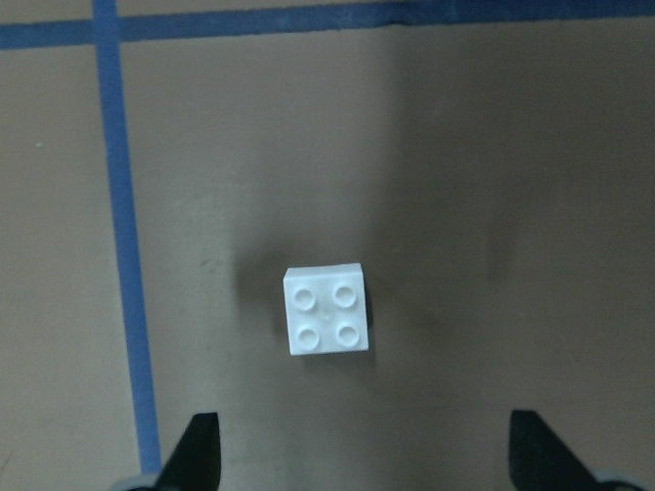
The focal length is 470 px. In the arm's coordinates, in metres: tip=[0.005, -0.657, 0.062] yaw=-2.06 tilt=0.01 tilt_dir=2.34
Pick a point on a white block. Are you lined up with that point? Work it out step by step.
White block: pixel (323, 296)
Where the gripper would land: (359, 359)
Error right in the image ≈ -0.015 m
Error up in the image ≈ 0.034 m
Image right, in the arm's axes = (cos(yaw), sin(yaw)) = (cos(-2.06), sin(-2.06)) = (-0.470, -0.883)
Image up, in the arm's axes = (-sin(yaw), cos(yaw)) = (0.883, -0.470)
Move = error right × image right + error up × image up = -0.015 × (-0.470, -0.883) + 0.034 × (0.883, -0.470) = (0.037, -0.003) m
Target = tip + move = (0.005, -0.657) + (0.037, -0.003) = (0.042, -0.660) m
Length of the move = √(0.037² + (-0.003)²) = 0.037 m
Lined up (within 0.02 m)? 0.037 ≥ 0.02, so no
